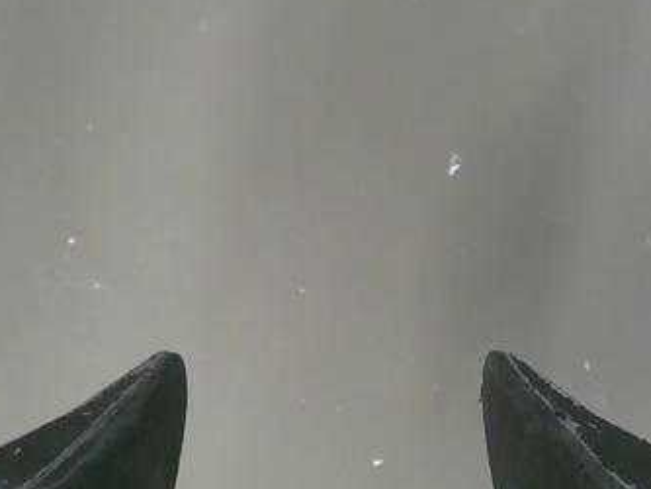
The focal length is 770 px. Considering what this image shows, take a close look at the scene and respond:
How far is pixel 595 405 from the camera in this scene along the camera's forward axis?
0.24 m

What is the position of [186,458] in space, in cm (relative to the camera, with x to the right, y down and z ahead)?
(-5.3, 8.1, 29.0)

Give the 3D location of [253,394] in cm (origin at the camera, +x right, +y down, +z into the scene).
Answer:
(-2.6, 5.4, 27.7)

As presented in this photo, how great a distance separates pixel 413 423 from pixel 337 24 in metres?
0.14

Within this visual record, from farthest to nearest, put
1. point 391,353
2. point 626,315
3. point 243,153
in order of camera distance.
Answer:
1. point 243,153
2. point 391,353
3. point 626,315

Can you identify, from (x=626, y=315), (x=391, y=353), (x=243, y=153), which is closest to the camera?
(x=626, y=315)

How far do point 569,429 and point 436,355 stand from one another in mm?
151

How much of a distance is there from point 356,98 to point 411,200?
4.0cm

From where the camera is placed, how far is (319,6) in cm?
26.7

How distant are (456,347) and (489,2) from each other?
112 millimetres

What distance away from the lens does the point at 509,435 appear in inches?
4.89

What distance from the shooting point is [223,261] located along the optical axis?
28.0 centimetres

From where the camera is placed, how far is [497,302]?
24.7 cm

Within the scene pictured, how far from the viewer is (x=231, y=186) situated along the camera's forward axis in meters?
0.28

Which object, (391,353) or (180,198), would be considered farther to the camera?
(180,198)

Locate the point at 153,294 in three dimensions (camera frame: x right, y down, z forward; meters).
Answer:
(-0.065, 0.019, 0.293)

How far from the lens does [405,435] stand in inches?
10.14

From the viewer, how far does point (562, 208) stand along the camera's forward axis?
0.24 metres

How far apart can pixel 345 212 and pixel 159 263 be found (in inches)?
3.01

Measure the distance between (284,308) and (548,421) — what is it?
0.17 m

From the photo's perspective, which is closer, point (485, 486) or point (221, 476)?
point (485, 486)

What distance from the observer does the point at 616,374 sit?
0.24 meters

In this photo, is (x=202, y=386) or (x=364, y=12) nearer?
(x=364, y=12)
